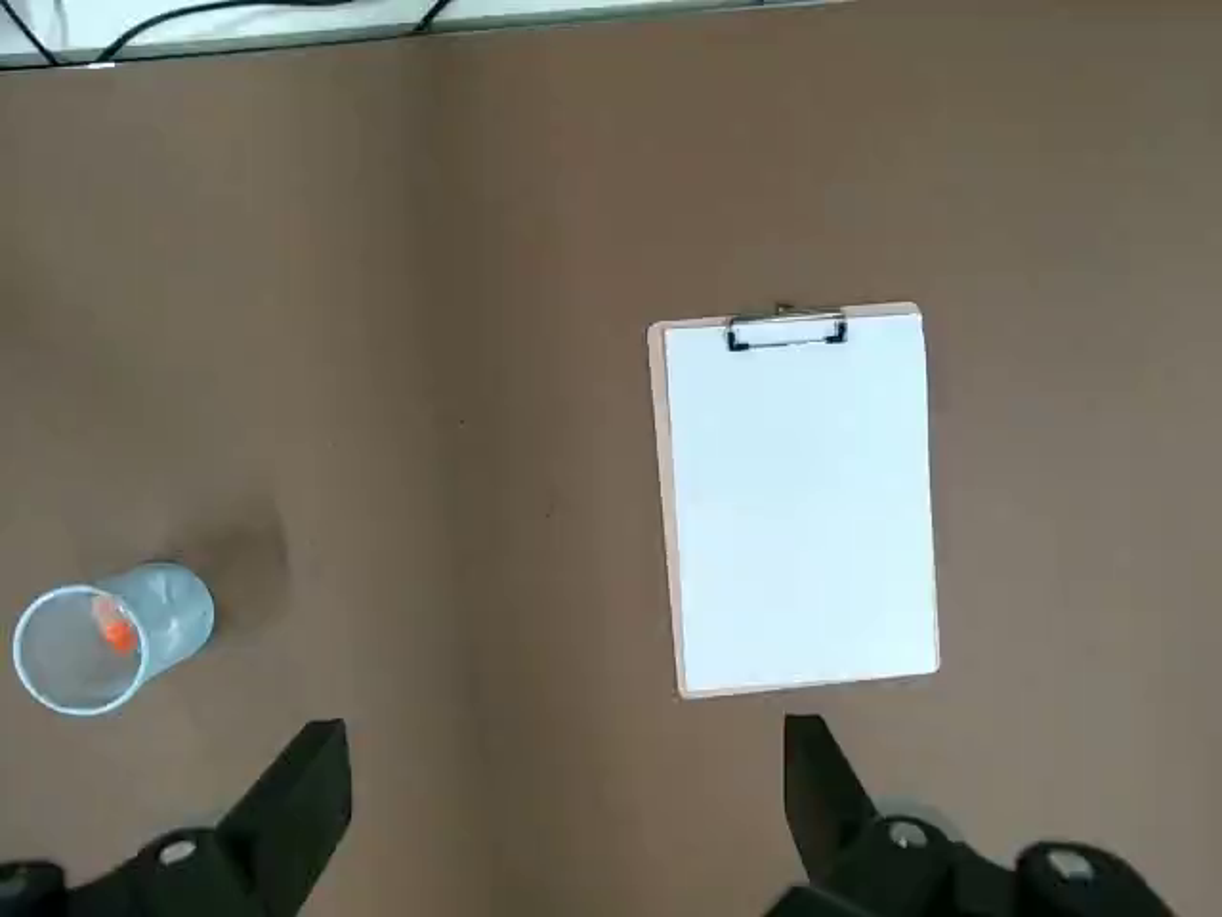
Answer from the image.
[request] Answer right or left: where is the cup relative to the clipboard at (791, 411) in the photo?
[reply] Left
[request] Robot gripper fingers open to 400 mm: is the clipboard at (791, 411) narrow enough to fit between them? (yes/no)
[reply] Yes
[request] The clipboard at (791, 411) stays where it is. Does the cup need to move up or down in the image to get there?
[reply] Up
